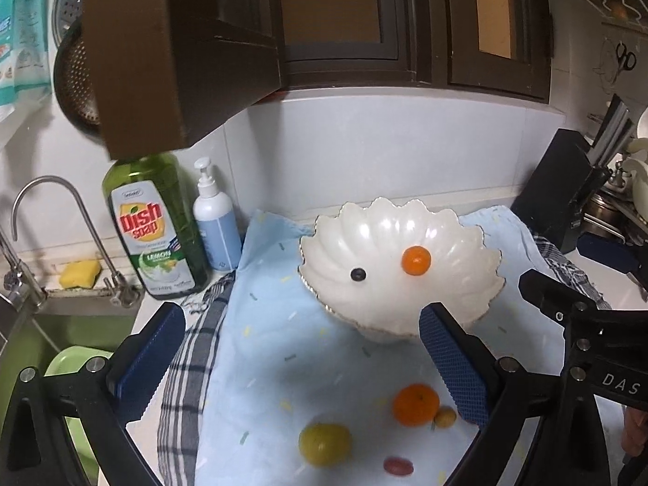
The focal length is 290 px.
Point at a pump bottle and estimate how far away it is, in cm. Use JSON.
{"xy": [217, 223], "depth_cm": 39.3}
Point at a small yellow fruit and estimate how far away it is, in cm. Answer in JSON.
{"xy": [445, 417], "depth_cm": 20.8}
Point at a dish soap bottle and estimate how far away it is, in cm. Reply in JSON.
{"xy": [157, 228], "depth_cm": 33.9}
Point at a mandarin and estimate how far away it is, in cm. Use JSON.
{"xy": [416, 405], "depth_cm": 21.5}
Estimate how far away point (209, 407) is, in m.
0.251
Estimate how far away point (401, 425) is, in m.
0.222
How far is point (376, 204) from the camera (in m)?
0.478
